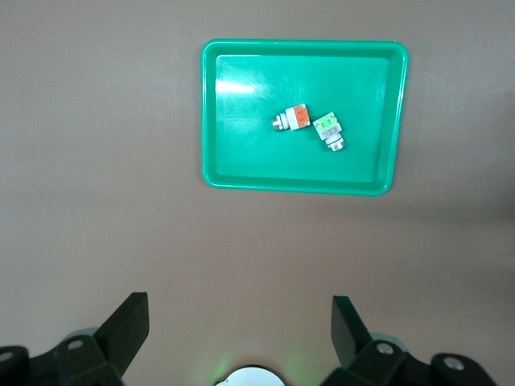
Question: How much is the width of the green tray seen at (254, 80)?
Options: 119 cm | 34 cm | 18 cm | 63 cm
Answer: 34 cm

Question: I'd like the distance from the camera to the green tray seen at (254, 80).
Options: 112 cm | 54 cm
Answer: 54 cm

